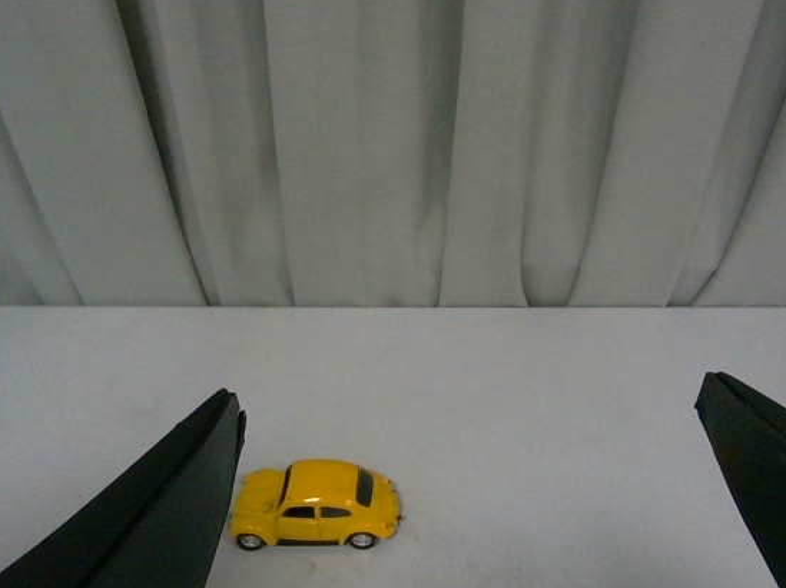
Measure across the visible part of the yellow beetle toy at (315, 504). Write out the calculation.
Real size ≈ 4.8 cm
Edges: (314, 459), (316, 544)
Size in the image = √((316 − 314)² + (544 − 459)²) = 85 px
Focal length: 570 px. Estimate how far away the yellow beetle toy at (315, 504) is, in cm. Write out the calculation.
Distance = focal length × real size / size in the image = 570 × 4.8 / 85 = 32.2 cm
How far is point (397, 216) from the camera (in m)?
0.492
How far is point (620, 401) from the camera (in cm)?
45.6
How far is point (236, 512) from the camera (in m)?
0.344
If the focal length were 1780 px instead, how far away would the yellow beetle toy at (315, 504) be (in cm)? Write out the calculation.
Distance = focal length × real size / size in the image = 1780 × 4.8 / 85 = 100.5 cm
